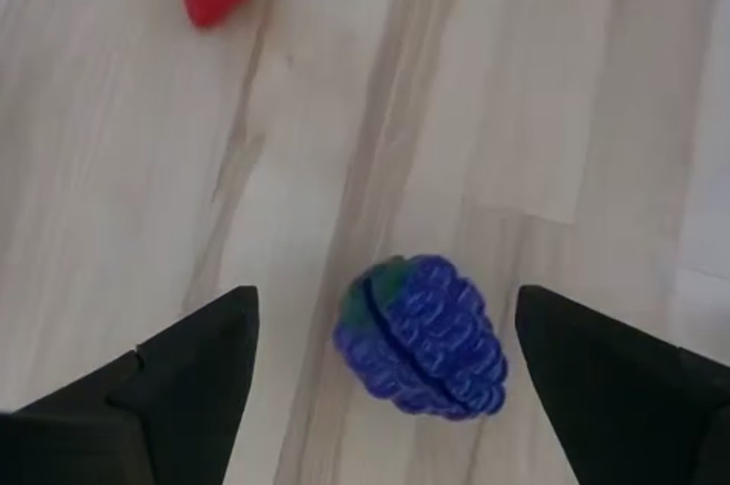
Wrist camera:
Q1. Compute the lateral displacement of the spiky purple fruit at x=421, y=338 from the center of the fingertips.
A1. To be in line with the spiky purple fruit at x=421, y=338, the fingertips should slide 0.012 meters to the right.

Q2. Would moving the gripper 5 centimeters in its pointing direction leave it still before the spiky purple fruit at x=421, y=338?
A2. No.

